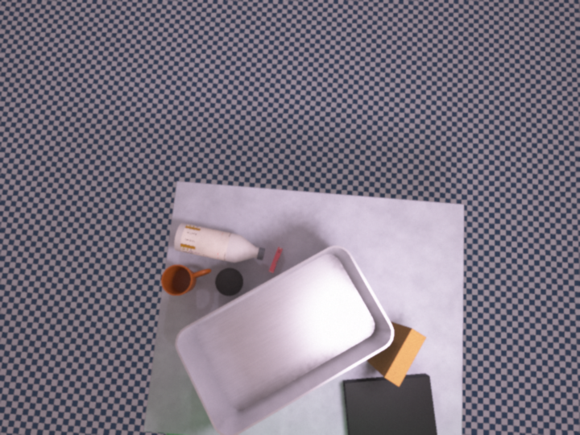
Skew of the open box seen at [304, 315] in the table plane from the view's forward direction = 61°
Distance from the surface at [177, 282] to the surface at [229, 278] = 148 millimetres
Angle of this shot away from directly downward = 10°
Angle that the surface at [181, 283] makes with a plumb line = 90°
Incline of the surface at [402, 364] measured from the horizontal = 0°
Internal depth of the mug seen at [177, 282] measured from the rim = 62 millimetres
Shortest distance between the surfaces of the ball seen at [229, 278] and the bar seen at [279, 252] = 64 millimetres
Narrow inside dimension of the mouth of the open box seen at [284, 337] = 223 millimetres
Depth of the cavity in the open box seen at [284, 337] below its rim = 168 millimetres
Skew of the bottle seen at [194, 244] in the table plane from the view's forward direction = 79°
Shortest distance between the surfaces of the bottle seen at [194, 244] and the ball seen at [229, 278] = 14 millimetres
